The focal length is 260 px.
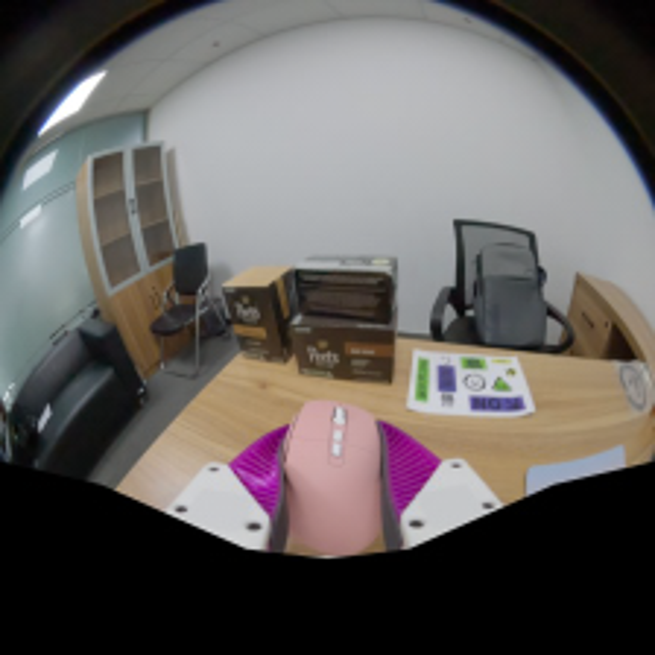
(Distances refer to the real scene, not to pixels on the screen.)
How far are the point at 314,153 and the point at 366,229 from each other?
1.956 ft

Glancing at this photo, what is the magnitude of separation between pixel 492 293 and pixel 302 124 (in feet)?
4.747

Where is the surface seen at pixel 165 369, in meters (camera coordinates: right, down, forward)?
(-1.298, 0.343, 1.721)

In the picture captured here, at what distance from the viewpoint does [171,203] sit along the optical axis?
1721mm

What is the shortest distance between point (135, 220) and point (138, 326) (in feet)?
2.726

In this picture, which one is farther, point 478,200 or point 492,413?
point 478,200

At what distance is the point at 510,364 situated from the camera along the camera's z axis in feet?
1.173

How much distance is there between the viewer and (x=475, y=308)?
0.878 m

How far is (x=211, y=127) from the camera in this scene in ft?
4.514

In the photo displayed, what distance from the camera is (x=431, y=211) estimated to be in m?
1.270

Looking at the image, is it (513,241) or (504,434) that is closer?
(504,434)

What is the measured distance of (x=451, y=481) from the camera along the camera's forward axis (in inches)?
3.02

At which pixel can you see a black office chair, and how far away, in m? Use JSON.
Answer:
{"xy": [466, 328], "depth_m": 0.976}

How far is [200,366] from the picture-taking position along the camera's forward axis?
5.677ft

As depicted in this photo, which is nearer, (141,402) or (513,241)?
(513,241)

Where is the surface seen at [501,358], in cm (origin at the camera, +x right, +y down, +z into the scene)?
(30.9, 5.6, 37.6)

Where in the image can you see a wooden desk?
(557, 428)

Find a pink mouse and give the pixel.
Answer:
(331, 481)

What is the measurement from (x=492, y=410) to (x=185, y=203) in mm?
2453

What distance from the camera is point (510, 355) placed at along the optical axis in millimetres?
376
